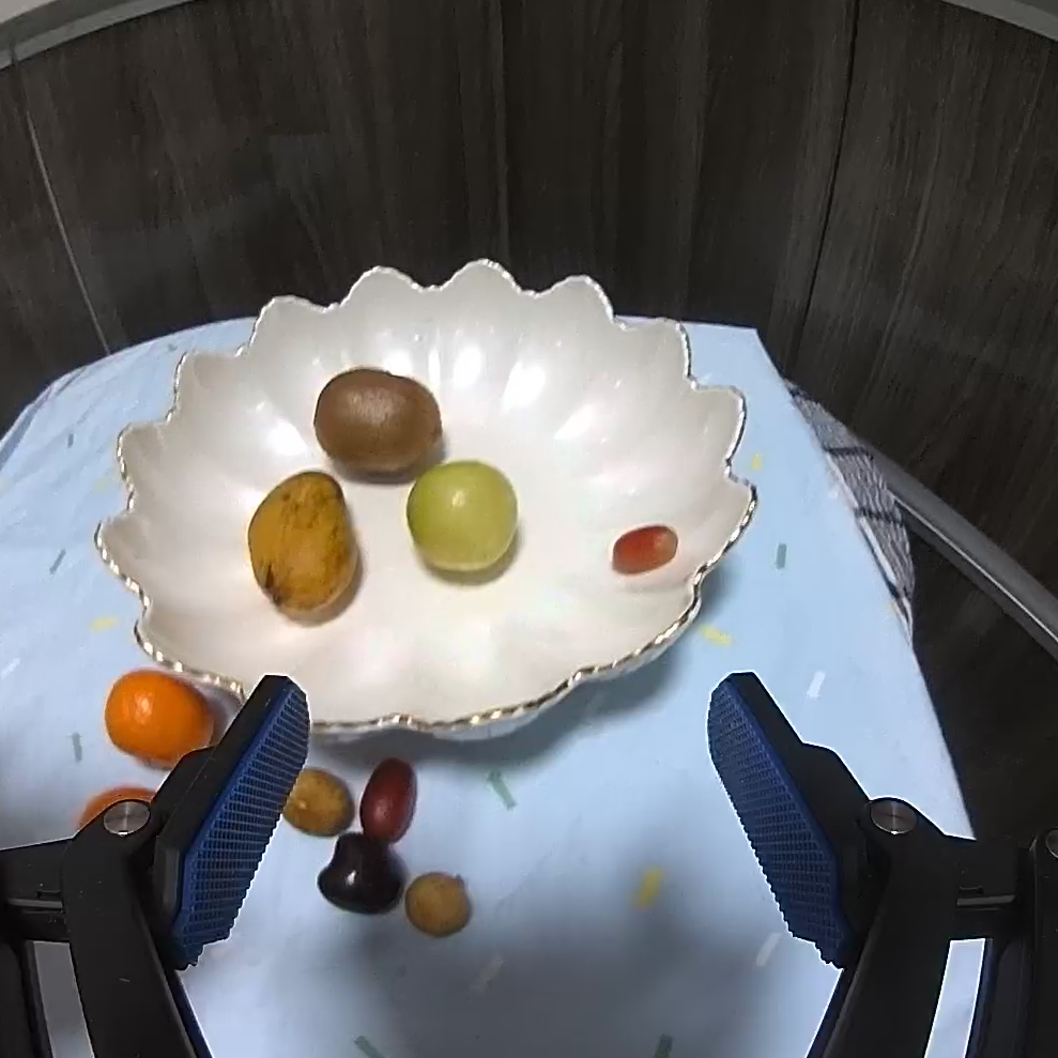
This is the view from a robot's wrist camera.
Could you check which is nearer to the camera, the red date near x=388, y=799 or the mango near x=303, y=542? the red date
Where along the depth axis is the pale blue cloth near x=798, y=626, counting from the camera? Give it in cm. 26.7 centimeters
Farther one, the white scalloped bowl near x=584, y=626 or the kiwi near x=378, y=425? the kiwi
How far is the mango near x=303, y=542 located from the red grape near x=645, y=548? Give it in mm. 141 millimeters
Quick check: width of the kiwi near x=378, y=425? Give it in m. 0.063 meters
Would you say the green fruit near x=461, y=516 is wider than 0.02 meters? yes
